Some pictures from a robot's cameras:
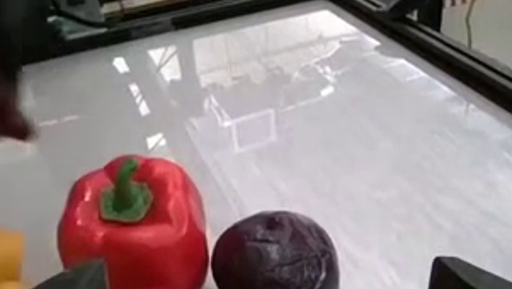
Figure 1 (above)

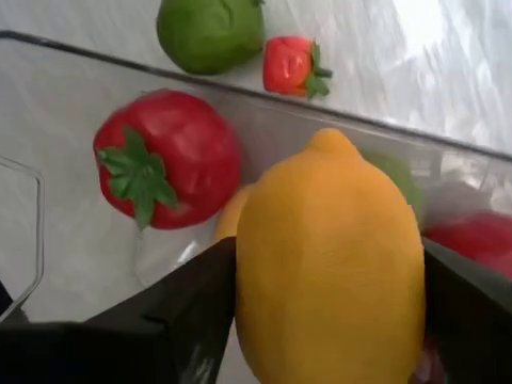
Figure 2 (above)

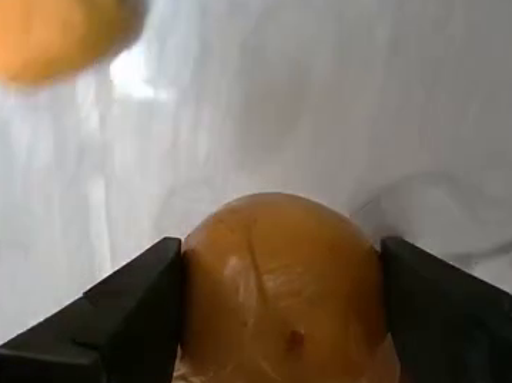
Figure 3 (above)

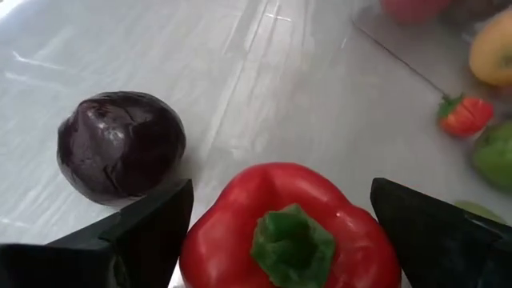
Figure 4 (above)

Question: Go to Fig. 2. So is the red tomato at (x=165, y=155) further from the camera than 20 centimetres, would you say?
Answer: No

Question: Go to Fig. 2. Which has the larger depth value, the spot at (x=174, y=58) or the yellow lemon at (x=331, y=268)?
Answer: The spot at (x=174, y=58)

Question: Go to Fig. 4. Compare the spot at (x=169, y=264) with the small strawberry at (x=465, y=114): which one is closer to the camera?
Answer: The spot at (x=169, y=264)

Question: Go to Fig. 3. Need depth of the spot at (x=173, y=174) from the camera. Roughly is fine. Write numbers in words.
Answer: Twenty-seven centimetres

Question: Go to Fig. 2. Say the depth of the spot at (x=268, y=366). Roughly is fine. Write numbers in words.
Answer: Eight centimetres

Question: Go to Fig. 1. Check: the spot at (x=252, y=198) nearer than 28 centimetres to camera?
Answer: No

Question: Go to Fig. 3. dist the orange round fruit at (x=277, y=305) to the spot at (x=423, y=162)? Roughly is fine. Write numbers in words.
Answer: Twenty-one centimetres

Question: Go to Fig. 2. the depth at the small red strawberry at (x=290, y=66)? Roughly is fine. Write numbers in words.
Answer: Sixteen centimetres

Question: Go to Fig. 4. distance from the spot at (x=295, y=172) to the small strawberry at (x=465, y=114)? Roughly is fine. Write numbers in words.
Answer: Seventeen centimetres

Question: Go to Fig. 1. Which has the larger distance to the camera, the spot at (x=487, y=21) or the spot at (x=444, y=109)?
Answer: The spot at (x=487, y=21)

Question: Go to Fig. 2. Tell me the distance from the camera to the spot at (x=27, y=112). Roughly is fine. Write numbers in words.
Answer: Twenty-four centimetres

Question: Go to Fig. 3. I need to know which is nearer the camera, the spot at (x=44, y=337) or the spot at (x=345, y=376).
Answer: The spot at (x=44, y=337)

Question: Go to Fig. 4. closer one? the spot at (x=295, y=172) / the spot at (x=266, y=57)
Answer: The spot at (x=295, y=172)

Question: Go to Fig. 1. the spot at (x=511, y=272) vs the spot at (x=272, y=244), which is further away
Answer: The spot at (x=511, y=272)

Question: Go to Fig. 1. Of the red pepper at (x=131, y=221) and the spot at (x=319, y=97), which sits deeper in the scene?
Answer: The spot at (x=319, y=97)

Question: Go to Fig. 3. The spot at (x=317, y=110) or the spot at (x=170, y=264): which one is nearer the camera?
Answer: The spot at (x=170, y=264)

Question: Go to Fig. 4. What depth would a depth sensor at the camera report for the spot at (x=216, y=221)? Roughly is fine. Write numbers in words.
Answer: Eight centimetres

